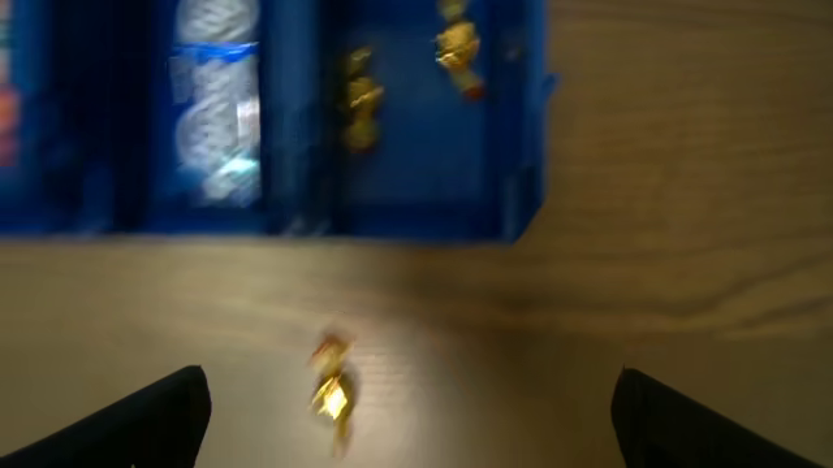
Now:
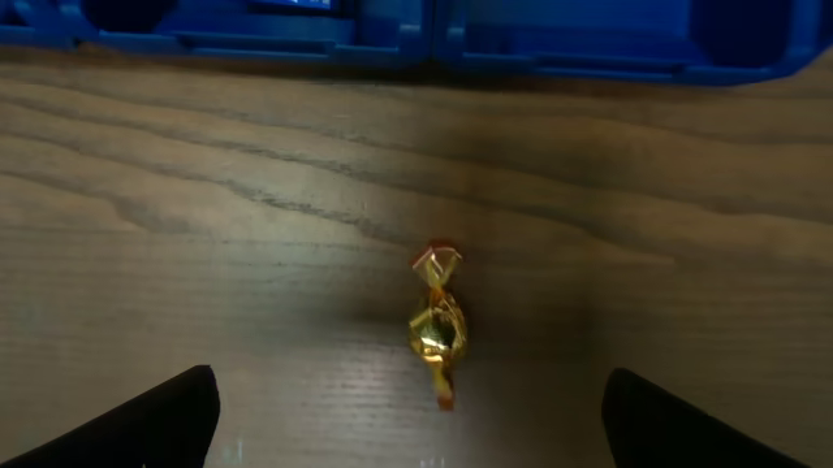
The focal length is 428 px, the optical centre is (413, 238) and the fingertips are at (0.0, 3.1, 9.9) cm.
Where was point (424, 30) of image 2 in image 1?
[306, 223]
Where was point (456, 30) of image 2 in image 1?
[324, 224]
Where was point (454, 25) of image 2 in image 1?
[323, 221]
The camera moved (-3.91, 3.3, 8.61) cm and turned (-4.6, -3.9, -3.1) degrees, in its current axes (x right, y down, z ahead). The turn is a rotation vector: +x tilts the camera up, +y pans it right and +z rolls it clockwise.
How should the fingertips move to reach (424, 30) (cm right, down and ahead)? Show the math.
Match in image 1: (306, 223)
Lens distortion: small
With the camera's turn undone = (306, 223) rotated by (4.6, 3.9, 3.1) degrees = (338, 184)
Shift in y = 184 - 30 = 154 px
Pixels from centre = 184 - 238 = -54 px
Depth = (focal length * move down - pixels from centre * move ahead) / shift = (428 * 3.3 - (-54) * 8.61) / 154 = (1412.4 - (-464.94)) / 154 = 1877.34 / 154 = 12.2 cm
Right of the camera = (x - centre x) * depth / focal length = (424 - 413) * 12.2 / 428 = 0.3 cm
Down from the camera = (y - centre y) * depth / focal length = (30 - 238) * 12.2 / 428 = -5.9 cm
Offset = (right, down, depth) - fingertips = (0.3, -5.9, 12.2) - (0.0, 3.1, 9.9) = (0.3, -9.0, 2.3) cm
Would closing now pinch that exact spot? no
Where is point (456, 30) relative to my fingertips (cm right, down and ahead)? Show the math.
Match in image 1: (324, 224)
Lens distortion: small
With the camera's turn undone = (324, 224) rotated by (4.6, 3.9, 3.1) degrees = (355, 186)
Shift in y = 186 - 30 = 156 px
Pixels from centre = 186 - 238 = -52 px
Depth = (focal length * move down - pixels from centre * move ahead) / shift = (428 * 3.3 - (-52) * 8.61) / 156 = (1412.4 - (-447.72)) / 156 = 1860.12 / 156 = 11.9 cm
Right of the camera = (x - centre x) * depth / focal length = (456 - 413) * 11.9 / 428 = 1.2 cm
Down from the camera = (y - centre y) * depth / focal length = (30 - 238) * 11.9 / 428 = -5.8 cm
Offset = (right, down, depth) - fingertips = (1.2, -5.8, 11.9) - (0.0, 3.1, 9.9) = (1.2, -8.9, 2.0) cm
Would closing now pinch that exact spot? no
